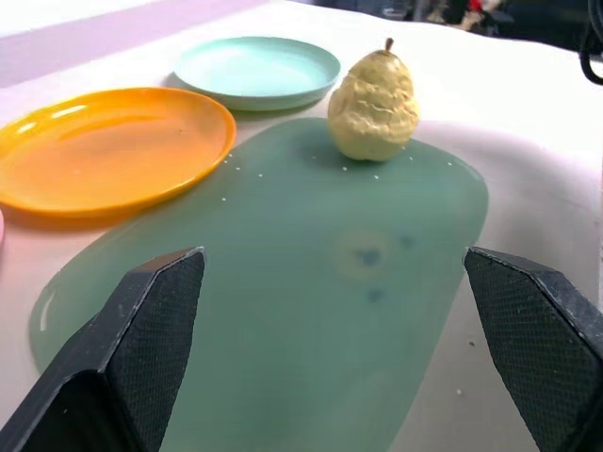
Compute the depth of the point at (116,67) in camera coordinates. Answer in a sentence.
The depth is 0.465 m.
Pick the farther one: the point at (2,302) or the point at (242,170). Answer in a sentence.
The farther one is the point at (242,170).
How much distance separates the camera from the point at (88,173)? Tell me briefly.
0.295 m, roughly.
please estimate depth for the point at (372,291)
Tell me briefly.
Looks like 0.219 m.
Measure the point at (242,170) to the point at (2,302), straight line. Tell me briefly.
Approximately 0.179 m.
